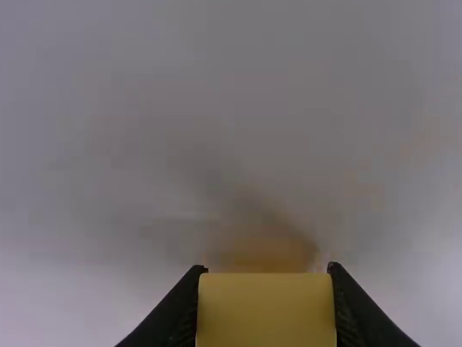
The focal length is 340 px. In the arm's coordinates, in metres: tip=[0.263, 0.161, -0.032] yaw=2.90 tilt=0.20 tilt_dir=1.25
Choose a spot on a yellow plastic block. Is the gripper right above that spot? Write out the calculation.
Yellow plastic block: at (265, 320)
Where the gripper would land: (265, 283)
Offset right in the image ≈ 0.001 m
Offset up in the image ≈ 0.006 m, after correcting for the viewing angle (in raw pixels, the point is below the landing spot)
Image right, in the arm's axes = (cos(yaw), sin(yaw)) = (cos(2.90), sin(2.90)) = (-0.971, 0.239)
Image up, in the arm's axes = (-sin(yaw), cos(yaw)) = (-0.239, -0.971)
Move = offset right × image right + offset up × image up = 0.001 × (-0.971, 0.239) + 0.006 × (-0.239, -0.971) = (-0.002, -0.006) m
New position = tip + move = (0.263, 0.161) + (-0.002, -0.006) = (0.261, 0.155) m
Distance to move = √((-0.002)² + (-0.006)²) = 0.006 m
Lined up (within 0.02 m)? 0.006 < 0.02, so yes
